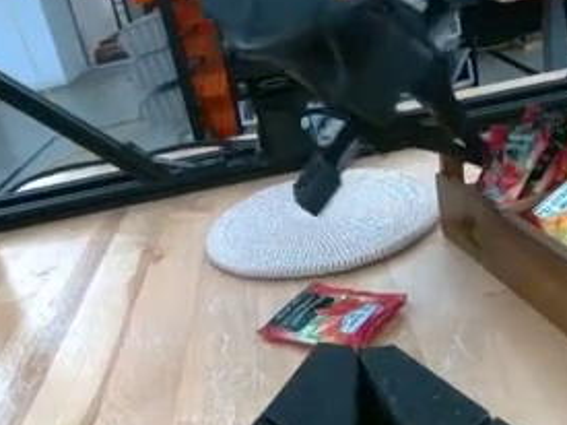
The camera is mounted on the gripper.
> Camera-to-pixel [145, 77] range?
2.72 meters
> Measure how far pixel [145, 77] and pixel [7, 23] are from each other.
2.22 meters
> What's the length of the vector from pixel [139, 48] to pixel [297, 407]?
2.75 meters
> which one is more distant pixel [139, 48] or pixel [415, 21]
pixel [139, 48]
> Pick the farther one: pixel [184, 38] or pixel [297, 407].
pixel [184, 38]
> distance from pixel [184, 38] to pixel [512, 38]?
1.17 meters
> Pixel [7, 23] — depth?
4.43 meters
